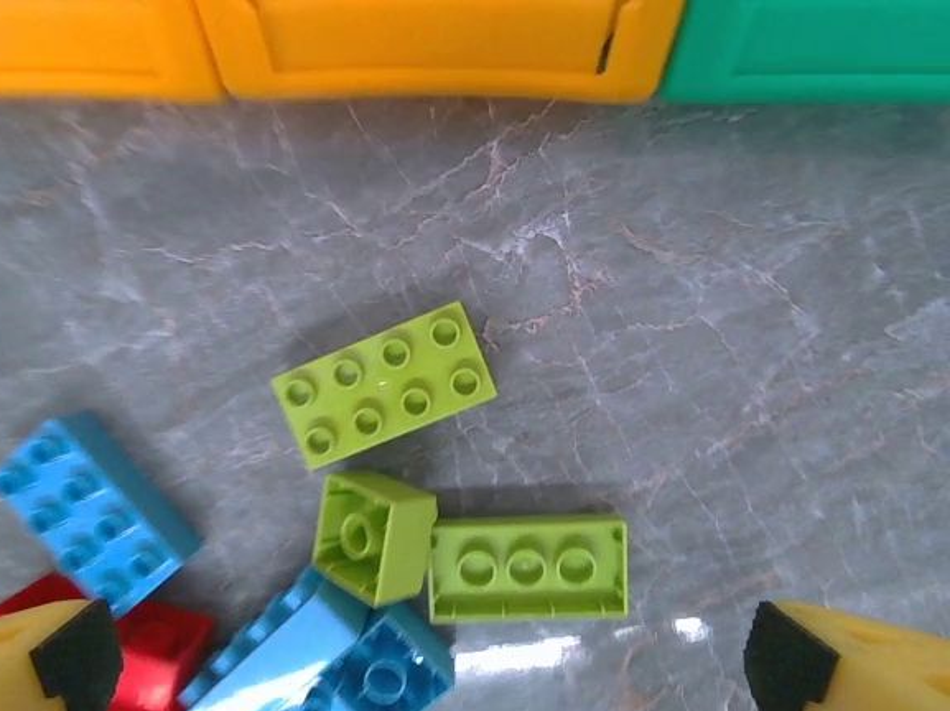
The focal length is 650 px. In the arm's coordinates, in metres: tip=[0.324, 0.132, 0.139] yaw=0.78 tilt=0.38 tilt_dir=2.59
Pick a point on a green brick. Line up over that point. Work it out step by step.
Green brick: at (420, 371)
Going straight down, the gripper lands at: (467, 460)
Error right in the picture ≈ -0.014 m
Error up in the picture ≈ 0.032 m
Picture right, in the arm's axes = (cos(yaw), sin(yaw)) = (cos(0.78), sin(0.78)) = (0.711, 0.703)
Picture up, in the arm's axes = (-sin(yaw), cos(yaw)) = (-0.703, 0.711)
Move = error right × picture right + error up × picture up = -0.014 × (0.711, 0.703) + 0.032 × (-0.703, 0.711) = (-0.032, 0.013) m
Target = tip + move = (0.324, 0.132) + (-0.032, 0.013) = (0.292, 0.145) m
Length of the move = √((-0.032)² + 0.013²) = 0.035 m
Lined up before moving (within 0.02 m)? 0.035 ≥ 0.02, so no
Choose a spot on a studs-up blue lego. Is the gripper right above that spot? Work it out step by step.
Studs-up blue lego: at (114, 535)
Going straight down, the gripper lands at: (467, 460)
Error right in the picture ≈ -0.114 m
Error up in the picture ≈ -0.023 m
Picture right, in the arm's axes = (cos(yaw), sin(yaw)) = (cos(0.78), sin(0.78)) = (0.711, 0.703)
Picture up, in the arm's axes = (-sin(yaw), cos(yaw)) = (-0.703, 0.711)
Move = error right × picture right + error up × picture up = -0.114 × (0.711, 0.703) + (-0.023) × (-0.703, 0.711) = (-0.065, -0.096) m
Target = tip + move = (0.324, 0.132) + (-0.065, -0.096) = (0.259, 0.036) m
Length of the move = √((-0.065)² + (-0.096)²) = 0.116 m
Lined up (within 0.02 m)? 0.116 ≥ 0.02, so no
